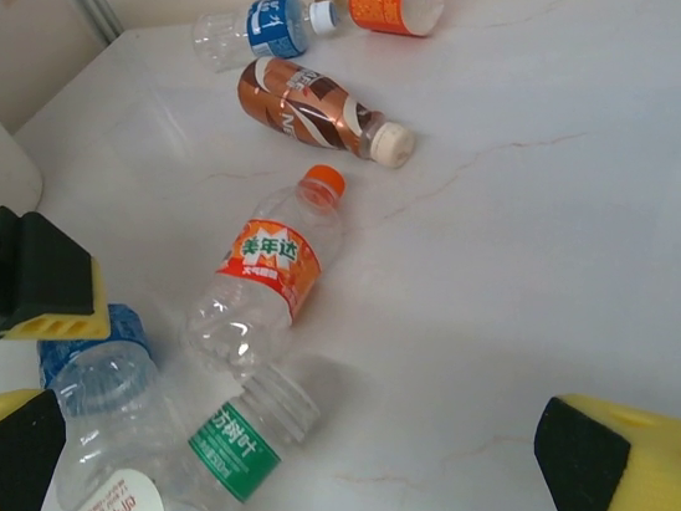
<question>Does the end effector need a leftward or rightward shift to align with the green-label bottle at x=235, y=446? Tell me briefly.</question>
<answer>Confirmed: left.</answer>
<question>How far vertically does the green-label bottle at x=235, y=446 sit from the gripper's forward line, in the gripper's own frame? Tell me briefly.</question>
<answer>0.116 metres down in the tool frame.</answer>
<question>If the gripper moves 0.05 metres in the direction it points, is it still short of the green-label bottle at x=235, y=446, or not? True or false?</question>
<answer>true</answer>
